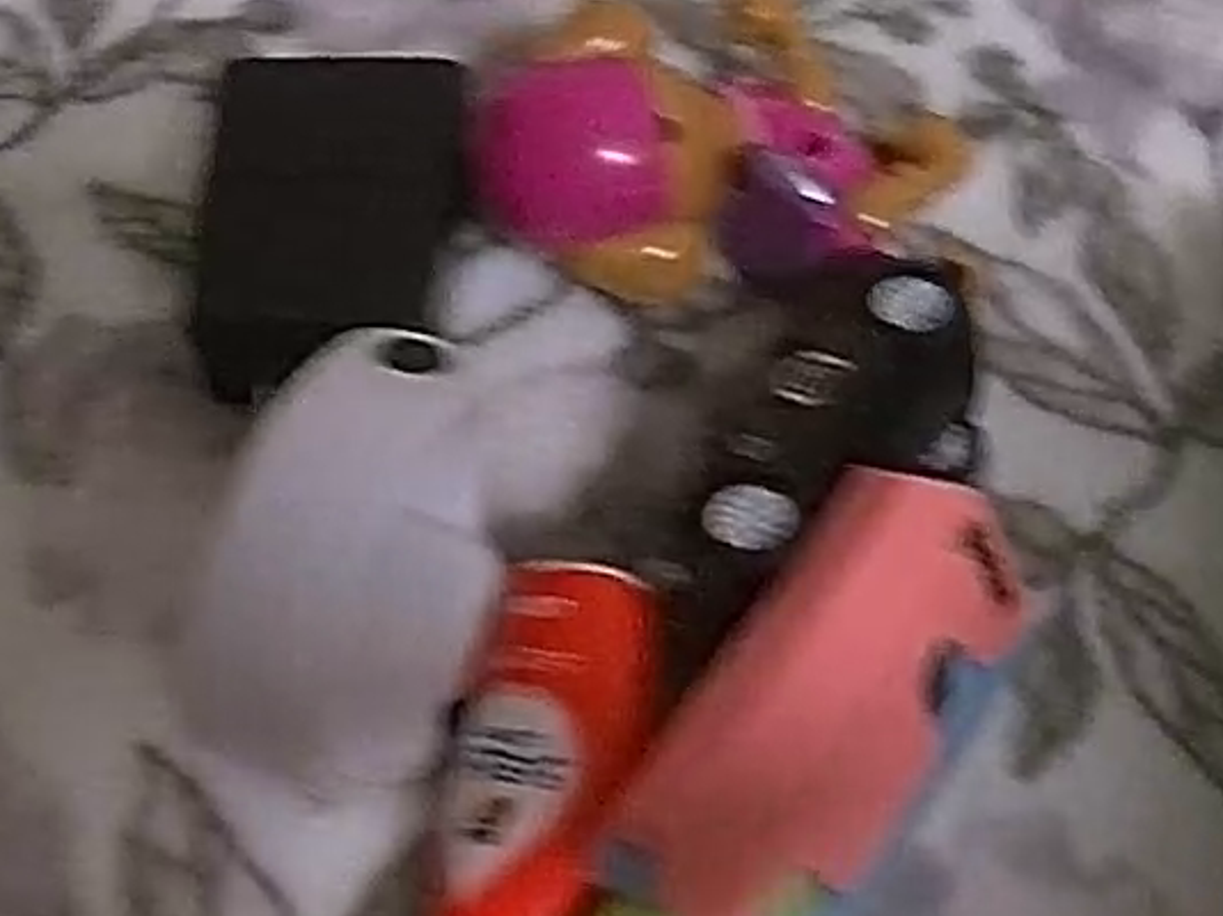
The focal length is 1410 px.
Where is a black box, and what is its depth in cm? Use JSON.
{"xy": [328, 218], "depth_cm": 20.7}
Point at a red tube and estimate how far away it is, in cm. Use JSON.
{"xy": [532, 770], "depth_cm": 18.2}
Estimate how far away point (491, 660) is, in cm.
19.4
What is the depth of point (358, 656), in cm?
17.7
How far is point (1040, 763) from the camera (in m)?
0.20
